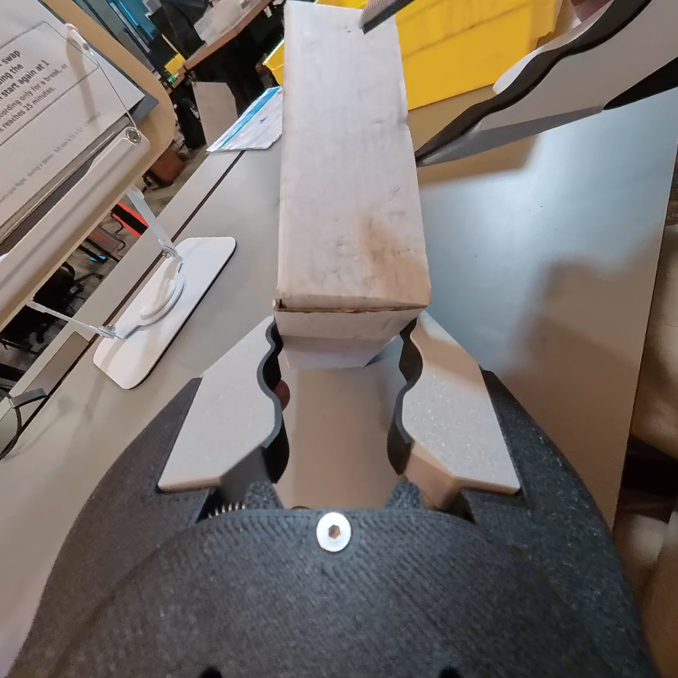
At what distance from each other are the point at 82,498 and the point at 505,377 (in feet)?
1.213

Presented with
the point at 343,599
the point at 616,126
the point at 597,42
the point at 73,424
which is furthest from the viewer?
the point at 73,424

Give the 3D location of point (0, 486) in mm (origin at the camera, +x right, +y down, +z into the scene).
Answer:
(-413, 180, 348)

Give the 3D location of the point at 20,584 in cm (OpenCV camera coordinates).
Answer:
(-27.5, 21.2, 24.6)

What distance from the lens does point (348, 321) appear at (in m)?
0.106

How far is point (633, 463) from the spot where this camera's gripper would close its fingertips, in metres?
0.263

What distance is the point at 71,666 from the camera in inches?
1.47

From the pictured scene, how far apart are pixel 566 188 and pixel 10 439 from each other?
69.2cm

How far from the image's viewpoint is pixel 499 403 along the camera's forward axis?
8.1 cm

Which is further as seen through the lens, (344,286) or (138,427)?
(138,427)

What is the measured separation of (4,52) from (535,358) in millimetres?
435

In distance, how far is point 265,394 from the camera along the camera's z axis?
8.4 cm

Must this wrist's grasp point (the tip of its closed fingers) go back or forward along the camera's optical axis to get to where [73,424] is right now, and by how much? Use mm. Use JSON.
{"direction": "forward", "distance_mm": 187}

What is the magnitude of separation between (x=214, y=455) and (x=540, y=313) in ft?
0.578

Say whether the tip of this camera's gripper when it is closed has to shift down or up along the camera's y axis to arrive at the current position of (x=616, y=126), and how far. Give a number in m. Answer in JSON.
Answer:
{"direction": "up", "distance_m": 0.132}

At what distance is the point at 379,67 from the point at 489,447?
15.7cm

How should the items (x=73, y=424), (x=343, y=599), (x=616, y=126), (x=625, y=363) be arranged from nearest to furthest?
(x=343, y=599)
(x=625, y=363)
(x=616, y=126)
(x=73, y=424)

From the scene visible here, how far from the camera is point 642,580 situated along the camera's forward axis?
6.31 inches

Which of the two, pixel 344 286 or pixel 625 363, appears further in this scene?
pixel 625 363

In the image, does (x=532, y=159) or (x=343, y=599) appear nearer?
(x=343, y=599)

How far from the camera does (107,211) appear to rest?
0.261 metres

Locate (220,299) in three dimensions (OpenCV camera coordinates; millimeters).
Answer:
(-137, -46, 328)

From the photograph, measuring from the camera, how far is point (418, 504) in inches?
2.27

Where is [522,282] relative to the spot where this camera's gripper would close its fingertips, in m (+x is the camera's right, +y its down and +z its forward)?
(0.112, -0.020, 0.021)

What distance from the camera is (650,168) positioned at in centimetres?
17.1

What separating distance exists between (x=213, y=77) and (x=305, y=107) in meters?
2.907

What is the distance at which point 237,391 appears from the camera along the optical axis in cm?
8.5
